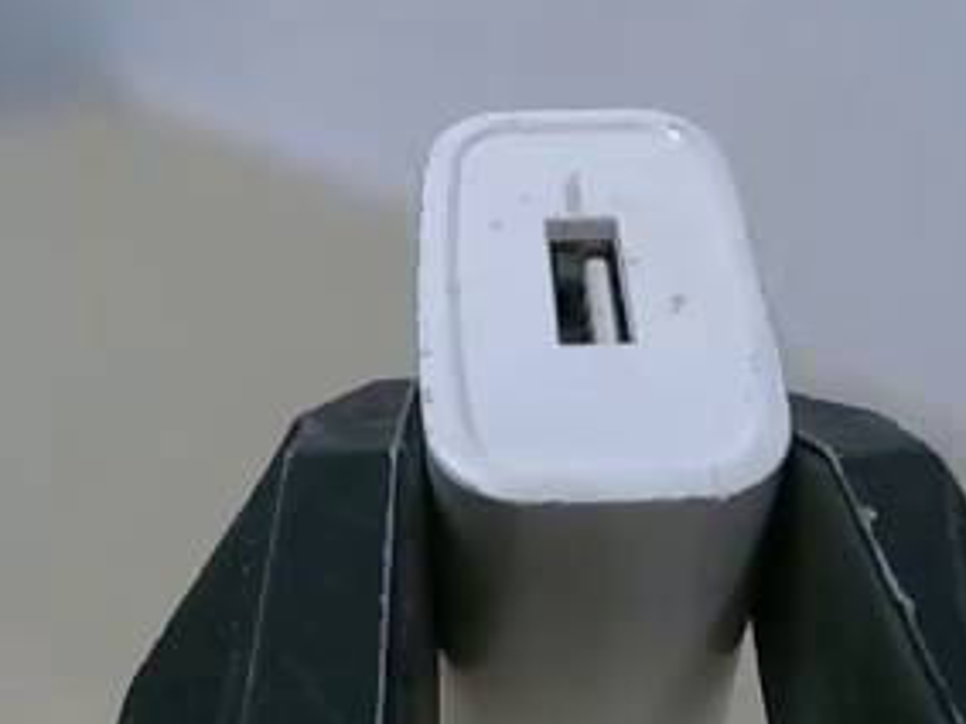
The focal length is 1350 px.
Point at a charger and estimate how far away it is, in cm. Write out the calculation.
Pixel: (605, 414)
Edges: (435, 485), (776, 469)
Size in the image = √((776 - 435)² + (485 - 469)²) = 341 px
Actual size ≈ 2.0 cm
Distance from the camera = focal length · actual size / size in the image = 1350 · 2.0 / 341 = 7.9 cm
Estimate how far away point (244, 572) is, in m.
0.069
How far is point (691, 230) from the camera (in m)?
0.094
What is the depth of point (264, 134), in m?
0.804
